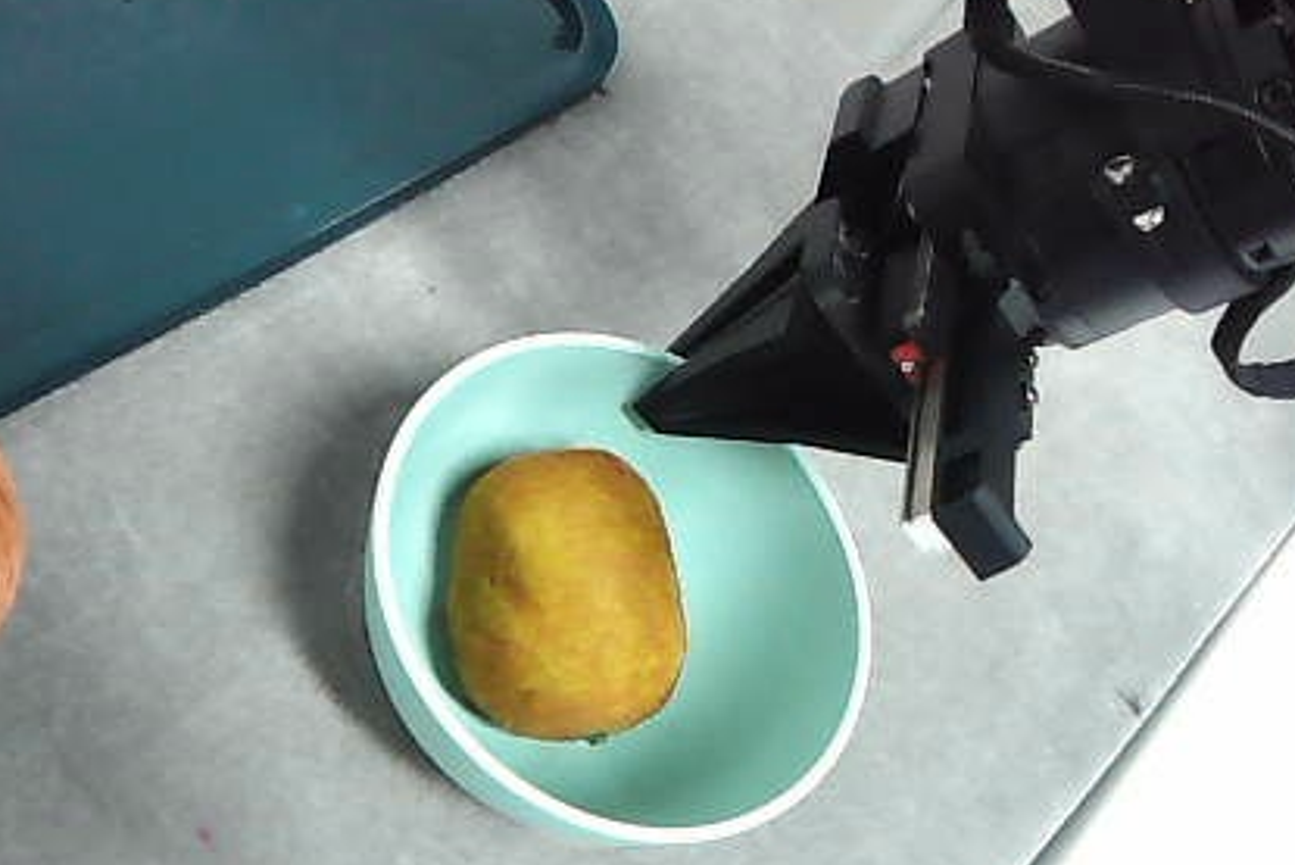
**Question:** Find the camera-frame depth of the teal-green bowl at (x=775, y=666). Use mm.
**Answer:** About 345 millimeters

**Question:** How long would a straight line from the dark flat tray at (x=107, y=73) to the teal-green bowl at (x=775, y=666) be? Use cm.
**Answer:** About 22.7 centimeters

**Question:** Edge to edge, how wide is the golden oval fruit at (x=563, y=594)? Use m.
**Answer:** About 0.055 meters

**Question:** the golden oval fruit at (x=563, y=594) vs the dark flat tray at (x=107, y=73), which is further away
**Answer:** The dark flat tray

